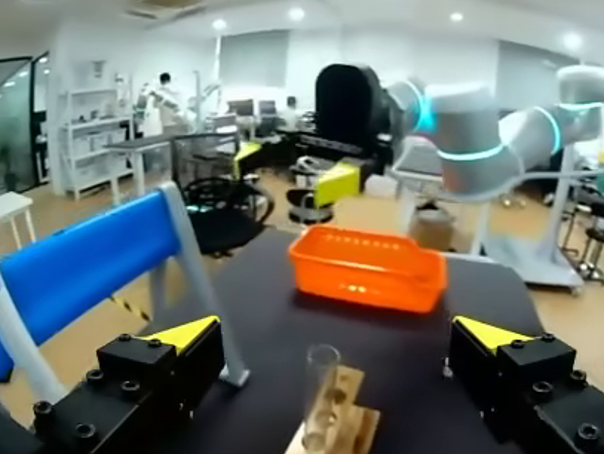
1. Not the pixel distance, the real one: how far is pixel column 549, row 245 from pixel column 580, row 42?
341.8 cm
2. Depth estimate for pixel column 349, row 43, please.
466.4 cm
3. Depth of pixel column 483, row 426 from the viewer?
30.0 cm
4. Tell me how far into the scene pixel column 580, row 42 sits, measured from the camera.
250.4 cm
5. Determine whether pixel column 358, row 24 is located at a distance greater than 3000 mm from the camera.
yes
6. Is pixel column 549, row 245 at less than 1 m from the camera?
no
